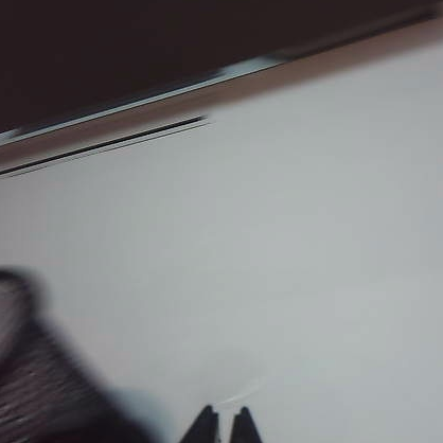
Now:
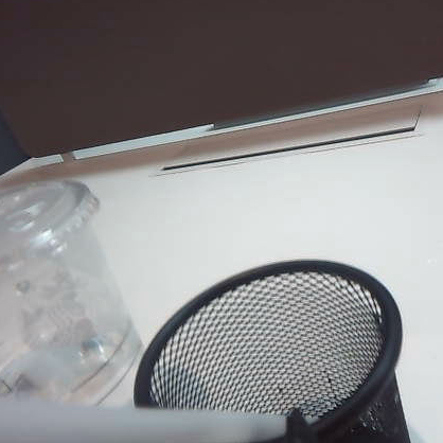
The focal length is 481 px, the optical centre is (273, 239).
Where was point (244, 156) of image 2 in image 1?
[38, 162]
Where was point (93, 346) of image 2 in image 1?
out of view
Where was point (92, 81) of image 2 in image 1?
out of view
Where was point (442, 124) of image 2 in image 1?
[225, 111]
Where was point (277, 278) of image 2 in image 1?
out of view
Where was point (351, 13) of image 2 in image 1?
[126, 6]
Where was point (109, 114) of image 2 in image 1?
out of view
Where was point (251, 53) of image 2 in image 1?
[32, 53]
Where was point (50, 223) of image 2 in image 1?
out of view
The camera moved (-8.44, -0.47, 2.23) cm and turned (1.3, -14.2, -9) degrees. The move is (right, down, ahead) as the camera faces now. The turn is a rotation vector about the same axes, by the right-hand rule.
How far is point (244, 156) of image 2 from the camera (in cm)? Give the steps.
In image 1: (38, 162)
Lens distortion: small
Without the rotation = (38, 162) rotated by (-1.3, 14.2, 9) degrees = (185, 155)
Parallax in x = 185 - 244 = -59 px
Pixels from centre = 185 - 273 = -88 px
Depth = (focal length * move right - pixels from centre * move ahead) / parallax = (481 * (-8.44) - (-88) * 2.23) / (-59) = (-4059.64 - (-196.24)) / (-59) = -3863.4 / (-59) = 65.5 cm
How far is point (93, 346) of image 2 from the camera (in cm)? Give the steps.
In image 1: out of view, so can't triangulate
Depth by eye ~ 19.1 cm
